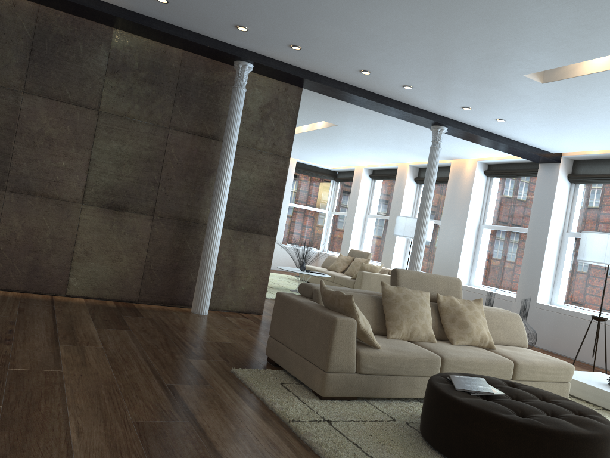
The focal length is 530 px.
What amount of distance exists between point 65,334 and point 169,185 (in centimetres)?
233

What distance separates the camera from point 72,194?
18.3 feet

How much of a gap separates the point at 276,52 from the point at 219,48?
62 centimetres

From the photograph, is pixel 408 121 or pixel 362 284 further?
pixel 362 284

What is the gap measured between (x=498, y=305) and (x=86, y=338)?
6.90 meters

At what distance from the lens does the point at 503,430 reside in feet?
8.86

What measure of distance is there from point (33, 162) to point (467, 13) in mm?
4344

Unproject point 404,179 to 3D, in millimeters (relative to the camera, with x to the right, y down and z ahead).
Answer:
(2219, -1106, 11749)

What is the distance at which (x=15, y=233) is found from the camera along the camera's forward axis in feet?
17.6

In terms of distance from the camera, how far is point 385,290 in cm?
444

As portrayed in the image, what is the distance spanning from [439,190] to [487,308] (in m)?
6.28

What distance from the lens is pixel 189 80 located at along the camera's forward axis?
19.8 ft

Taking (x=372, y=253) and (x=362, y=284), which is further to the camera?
(x=372, y=253)

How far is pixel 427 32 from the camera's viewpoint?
456cm

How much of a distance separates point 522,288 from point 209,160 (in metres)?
5.48

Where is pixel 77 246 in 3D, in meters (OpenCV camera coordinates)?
(-2.42, 0.19, 5.62)

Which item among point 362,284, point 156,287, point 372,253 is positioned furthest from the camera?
point 372,253

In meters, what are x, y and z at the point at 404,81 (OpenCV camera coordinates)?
(1.12, -1.67, 5.99)

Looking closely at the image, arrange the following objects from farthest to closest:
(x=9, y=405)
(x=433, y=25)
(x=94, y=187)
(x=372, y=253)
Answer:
(x=372, y=253) → (x=94, y=187) → (x=433, y=25) → (x=9, y=405)

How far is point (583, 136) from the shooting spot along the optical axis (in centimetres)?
693

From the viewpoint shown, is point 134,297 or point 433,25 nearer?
point 433,25

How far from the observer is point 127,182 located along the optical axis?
580 centimetres

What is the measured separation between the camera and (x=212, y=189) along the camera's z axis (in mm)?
6236
